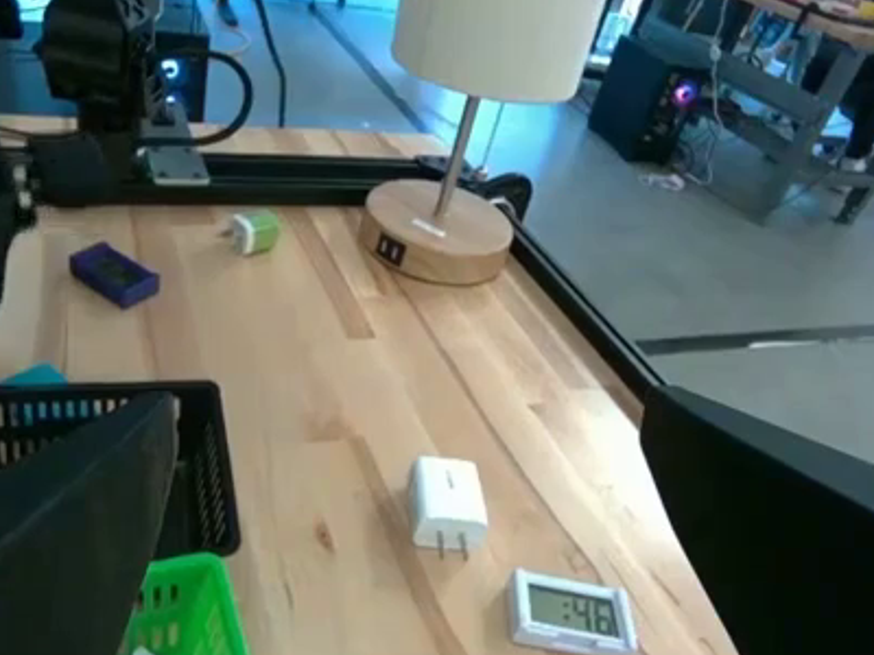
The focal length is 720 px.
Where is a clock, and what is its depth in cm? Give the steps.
Pixel: (571, 616)
Endpoints: (511, 605), (634, 629)
Size in pixels = √((634 − 511)² + (629 − 605)²) = 125 px
Actual size ≈ 6.4 cm
Depth = focal length × actual size ÷ size in pixels = 720 × 6.4 ÷ 125 = 36.9 cm
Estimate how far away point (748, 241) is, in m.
2.98
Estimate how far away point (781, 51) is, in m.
3.24
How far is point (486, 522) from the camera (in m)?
0.39
